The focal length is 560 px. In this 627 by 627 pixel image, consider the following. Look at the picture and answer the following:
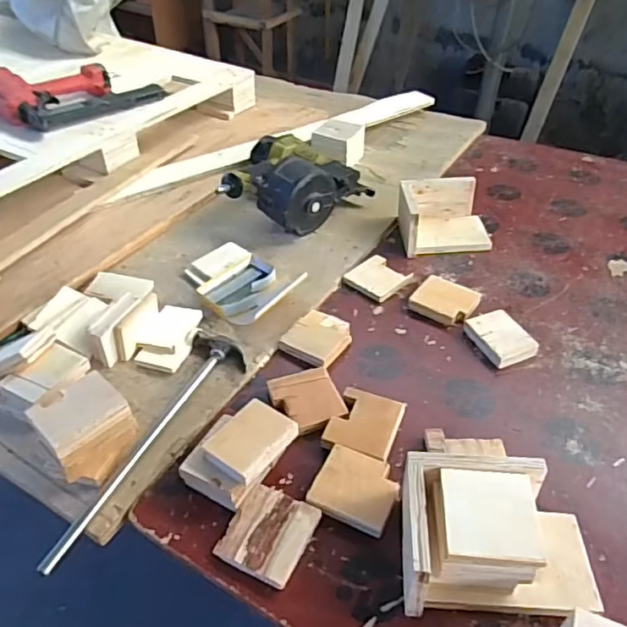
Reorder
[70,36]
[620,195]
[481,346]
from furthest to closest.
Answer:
[70,36], [620,195], [481,346]

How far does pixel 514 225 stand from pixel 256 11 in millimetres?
1818

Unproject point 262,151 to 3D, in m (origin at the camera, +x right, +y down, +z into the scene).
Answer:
(-0.102, -0.325, 1.128)

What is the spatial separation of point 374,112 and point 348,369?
2.709 ft

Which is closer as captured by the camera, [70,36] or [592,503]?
[592,503]

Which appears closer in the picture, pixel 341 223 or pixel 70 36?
pixel 341 223

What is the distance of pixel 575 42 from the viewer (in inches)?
75.50

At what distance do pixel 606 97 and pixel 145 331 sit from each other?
2.01 m

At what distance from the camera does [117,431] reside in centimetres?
67.2

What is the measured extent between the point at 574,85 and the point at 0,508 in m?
2.32

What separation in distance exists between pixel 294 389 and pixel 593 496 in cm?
38.0

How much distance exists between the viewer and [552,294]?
91.3 cm

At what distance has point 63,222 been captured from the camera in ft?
3.34

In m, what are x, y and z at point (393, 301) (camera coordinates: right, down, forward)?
(0.130, -0.019, 0.909)

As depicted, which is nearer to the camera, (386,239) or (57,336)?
(57,336)

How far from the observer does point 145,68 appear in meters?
1.30

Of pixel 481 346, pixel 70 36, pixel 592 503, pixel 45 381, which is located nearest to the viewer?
pixel 592 503

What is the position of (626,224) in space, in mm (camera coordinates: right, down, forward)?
(590, -168, 1047)

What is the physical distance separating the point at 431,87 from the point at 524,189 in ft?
4.39

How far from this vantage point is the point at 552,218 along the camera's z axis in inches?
42.09

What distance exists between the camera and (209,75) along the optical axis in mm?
1343

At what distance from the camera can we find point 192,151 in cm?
121.1

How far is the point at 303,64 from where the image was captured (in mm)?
2610
